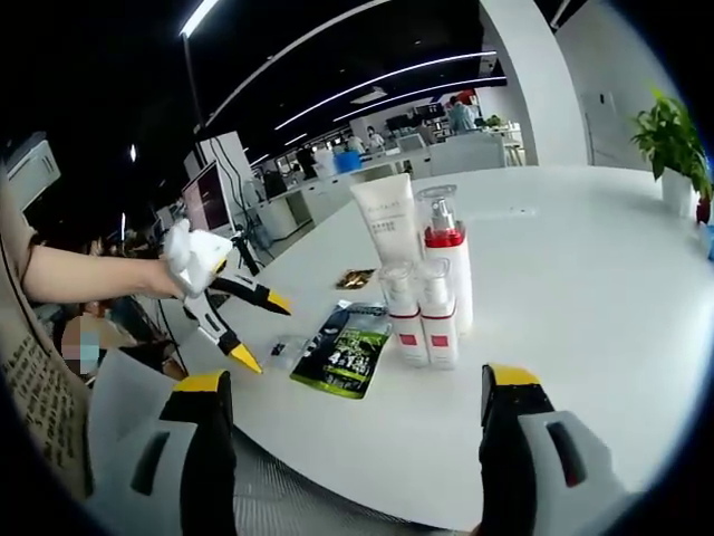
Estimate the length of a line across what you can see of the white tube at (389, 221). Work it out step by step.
Actual size ≈ 4.9 cm
Edge pixels: (367, 226), (415, 216)
Apparent size = √((415 - 367)² + (226 - 216)²) = 49 px
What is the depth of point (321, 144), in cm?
493.6
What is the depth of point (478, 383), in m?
0.184
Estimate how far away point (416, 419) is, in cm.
17.8
